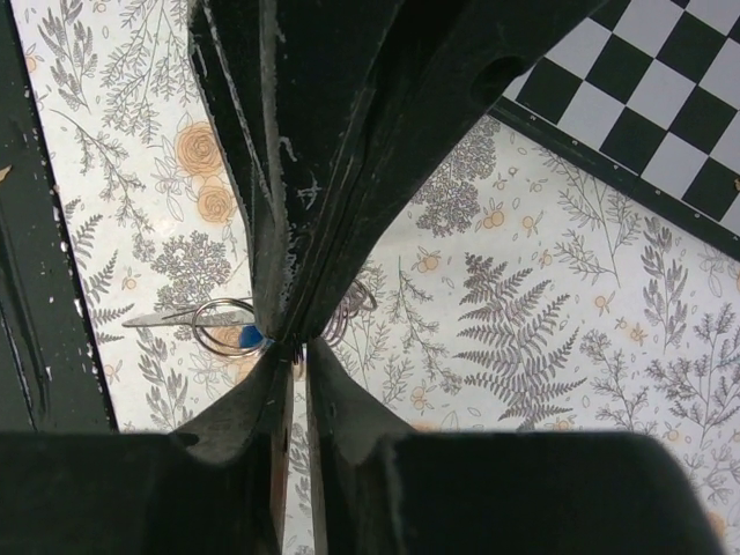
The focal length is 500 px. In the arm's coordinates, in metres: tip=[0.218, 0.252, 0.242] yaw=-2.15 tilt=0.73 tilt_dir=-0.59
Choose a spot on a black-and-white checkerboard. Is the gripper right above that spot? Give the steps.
Black-and-white checkerboard: pixel (659, 86)
Going straight down, the gripper lands at: (299, 344)
Gap right in the image ≈ 0.252 m
Gap up in the image ≈ 0.126 m
Image right, in the arm's axes = (cos(yaw), sin(yaw)) = (cos(-2.15), sin(-2.15)) = (-0.547, -0.837)
Image up, in the arm's axes = (-sin(yaw), cos(yaw)) = (0.837, -0.547)
Move = gap right × image right + gap up × image up = 0.252 × (-0.547, -0.837) + 0.126 × (0.837, -0.547) = (-0.032, -0.280) m
Target = tip + move = (0.218, 0.252) + (-0.032, -0.280) = (0.186, -0.028) m
Length of the move = √((-0.032)² + (-0.280)²) = 0.282 m
Lined up (within 0.02 m)? 0.282 ≥ 0.02, so no
